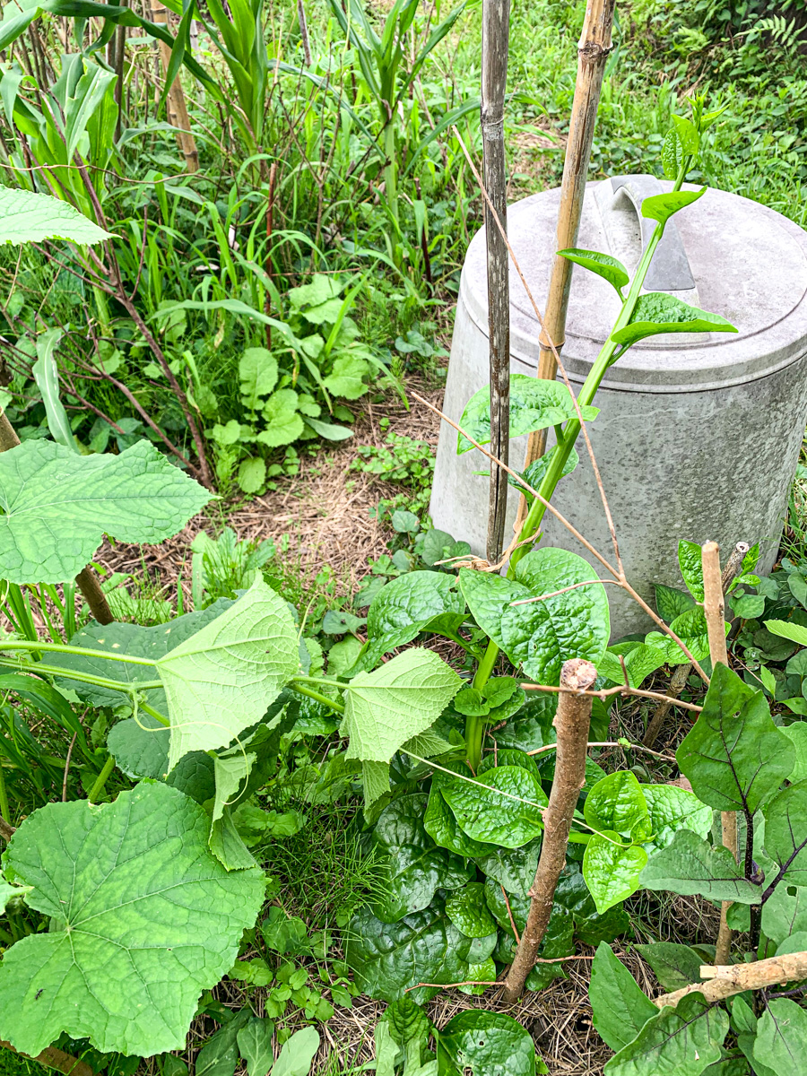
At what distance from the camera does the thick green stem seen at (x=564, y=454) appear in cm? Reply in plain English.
103.2 centimetres, roughly.
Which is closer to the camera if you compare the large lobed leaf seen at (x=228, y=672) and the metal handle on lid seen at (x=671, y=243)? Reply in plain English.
The large lobed leaf is in front.
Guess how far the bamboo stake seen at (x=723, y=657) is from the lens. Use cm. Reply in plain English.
Estimated at 90.5 centimetres.
